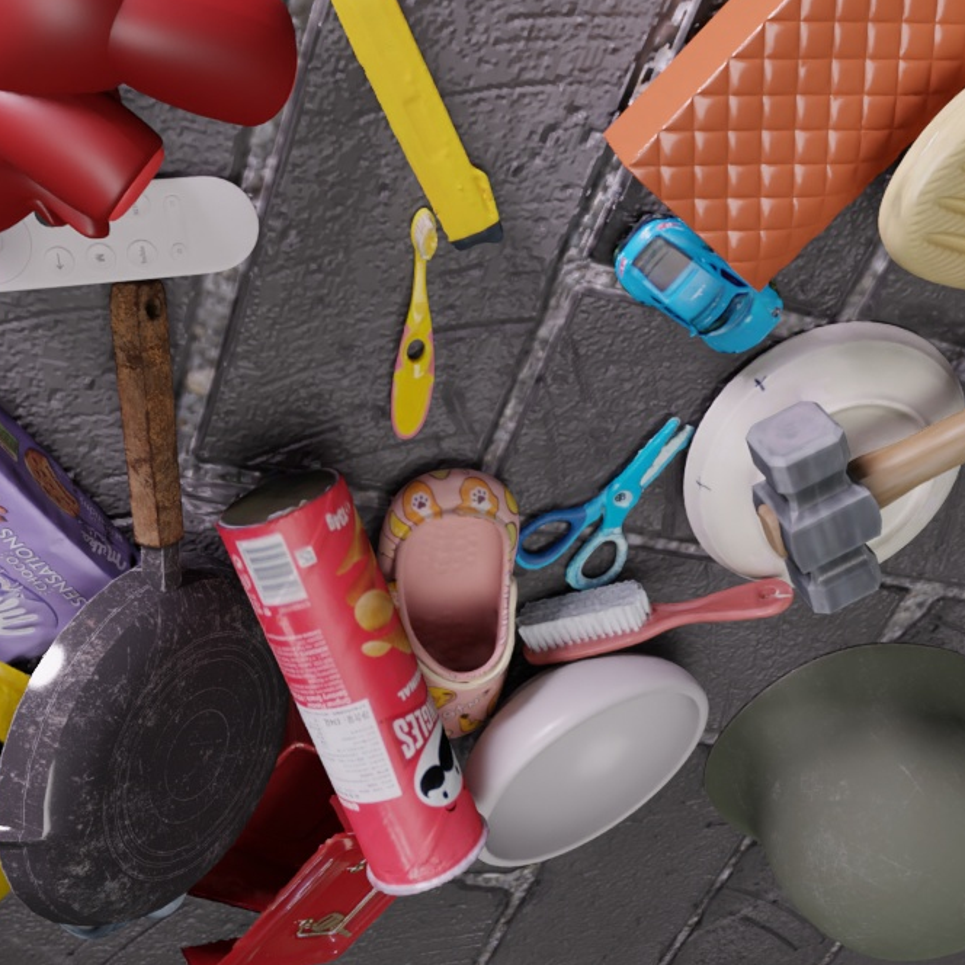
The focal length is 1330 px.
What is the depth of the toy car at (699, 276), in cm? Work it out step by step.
Opposite edges: (627, 236), (764, 339)
Real size across the view ≈ 8.9 cm
Size in pixels = √((764 − 627)² + (339 − 236)²) = 171 px
Distance = focal length × real size / size in pixels = 1330 × 8.9 / 171 = 69.2 cm
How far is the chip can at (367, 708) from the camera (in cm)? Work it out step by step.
Opposite edges: (271, 480), (438, 886)
Real size across the view ≈ 23.5 cm
Size in pixels = √((438 − 271)² + (886 − 480)²) = 439 px
Distance = focal length × real size / size in pixels = 1330 × 23.5 / 439 = 71.2 cm
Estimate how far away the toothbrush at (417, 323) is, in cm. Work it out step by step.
Opposite edges: (427, 207), (408, 440)
Real size across the view ≈ 11.9 cm
Size in pixels = √((427 − 408)² + (440 − 207)²) = 234 px
Distance = focal length × real size / size in pixels = 1330 × 11.9 / 234 = 67.6 cm
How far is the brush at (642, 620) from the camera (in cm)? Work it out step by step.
Opposite edges: (521, 638), (787, 582)
Real size across the view ≈ 16.5 cm
Size in pixels = √((787 − 521)² + (638 − 582)²) = 272 px
Distance = focal length × real size / size in pixels = 1330 × 16.5 / 272 = 80.7 cm
